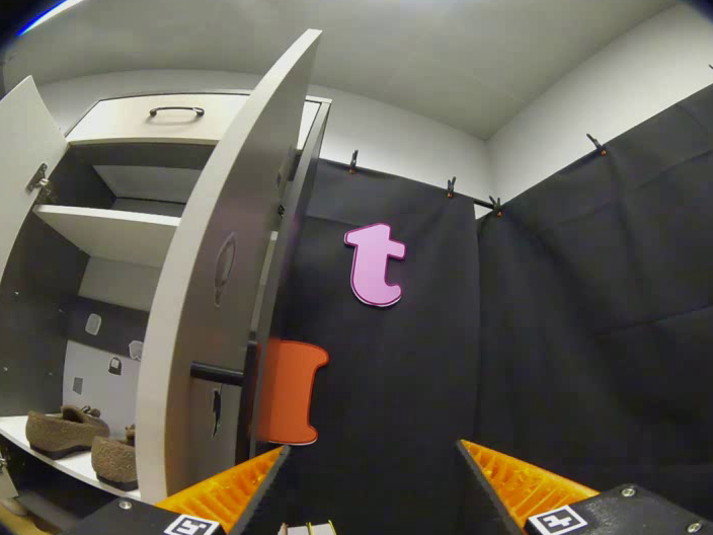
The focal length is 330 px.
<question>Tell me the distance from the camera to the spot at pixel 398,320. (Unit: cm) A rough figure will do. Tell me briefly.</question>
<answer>Estimated at 87 centimeters.</answer>
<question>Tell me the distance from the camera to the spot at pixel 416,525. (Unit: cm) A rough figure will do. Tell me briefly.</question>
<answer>Estimated at 59 centimeters.</answer>
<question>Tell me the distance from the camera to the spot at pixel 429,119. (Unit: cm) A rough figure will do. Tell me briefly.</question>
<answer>Estimated at 198 centimeters.</answer>
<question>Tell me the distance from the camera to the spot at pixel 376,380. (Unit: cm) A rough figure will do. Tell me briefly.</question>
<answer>Estimated at 78 centimeters.</answer>
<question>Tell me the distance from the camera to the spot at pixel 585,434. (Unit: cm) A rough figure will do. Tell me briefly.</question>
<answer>Estimated at 46 centimeters.</answer>
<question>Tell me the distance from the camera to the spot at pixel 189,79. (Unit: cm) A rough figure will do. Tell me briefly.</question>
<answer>Estimated at 154 centimeters.</answer>
